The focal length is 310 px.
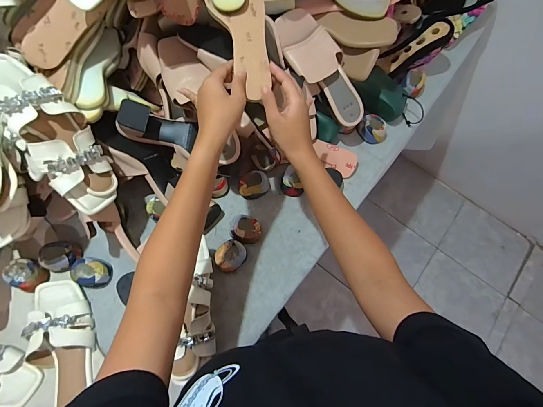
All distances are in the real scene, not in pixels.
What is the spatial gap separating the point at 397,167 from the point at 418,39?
2.676ft

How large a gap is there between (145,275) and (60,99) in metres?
0.336

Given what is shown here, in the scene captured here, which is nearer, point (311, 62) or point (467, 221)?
point (311, 62)

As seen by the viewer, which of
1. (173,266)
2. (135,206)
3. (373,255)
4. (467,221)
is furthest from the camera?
(467,221)

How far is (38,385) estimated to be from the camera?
19.64 inches

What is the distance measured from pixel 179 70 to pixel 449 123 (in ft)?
3.509

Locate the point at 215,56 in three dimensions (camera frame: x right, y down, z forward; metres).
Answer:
(-0.093, -0.245, 0.508)

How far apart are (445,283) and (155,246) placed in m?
1.342

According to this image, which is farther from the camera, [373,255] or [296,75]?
[296,75]

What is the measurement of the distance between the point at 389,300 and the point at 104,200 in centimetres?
44.3

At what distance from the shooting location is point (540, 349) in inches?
47.55

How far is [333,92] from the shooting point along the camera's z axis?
1.966 feet

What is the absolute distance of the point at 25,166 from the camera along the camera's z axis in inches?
19.51

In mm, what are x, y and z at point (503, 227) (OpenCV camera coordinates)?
(1089, 112, 1435)

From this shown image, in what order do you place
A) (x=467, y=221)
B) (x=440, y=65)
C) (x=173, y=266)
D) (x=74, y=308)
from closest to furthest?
(x=173, y=266) → (x=74, y=308) → (x=440, y=65) → (x=467, y=221)

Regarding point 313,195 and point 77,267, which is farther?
point 77,267

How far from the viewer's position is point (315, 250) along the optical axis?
600mm

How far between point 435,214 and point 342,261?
1.231 m

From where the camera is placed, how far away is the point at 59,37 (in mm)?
497

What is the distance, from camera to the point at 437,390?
26.1 cm

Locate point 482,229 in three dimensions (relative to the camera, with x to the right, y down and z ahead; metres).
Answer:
(0.989, 0.120, 1.435)

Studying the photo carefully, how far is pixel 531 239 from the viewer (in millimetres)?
1404

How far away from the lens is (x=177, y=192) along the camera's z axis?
1.186ft
